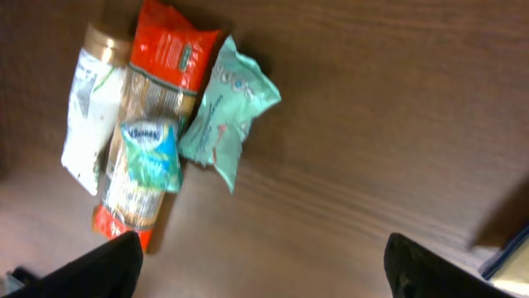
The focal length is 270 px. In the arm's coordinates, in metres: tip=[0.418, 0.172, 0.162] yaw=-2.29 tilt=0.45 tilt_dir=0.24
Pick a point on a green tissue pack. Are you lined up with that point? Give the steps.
Green tissue pack: pixel (241, 93)
Spot straight below the gripper: (330, 155)
Error right in the picture ≈ -0.070 m
Error up in the picture ≈ 0.056 m
Picture right, in the arm's axes = (cos(yaw), sin(yaw)) = (cos(-2.29), sin(-2.29)) = (-0.659, -0.752)
Picture up, in the arm's axes = (-sin(yaw), cos(yaw)) = (0.752, -0.659)
Move = error right · picture right + error up · picture up = -0.070 · (-0.659, -0.752) + 0.056 · (0.752, -0.659) = (0.088, 0.016) m
New position = tip + move = (0.418, 0.172) + (0.088, 0.016) = (0.506, 0.188) m
Length of the move = √(0.088² + 0.016²) = 0.089 m
Lined up (within 0.02 m)? 0.089 ≥ 0.02, so no
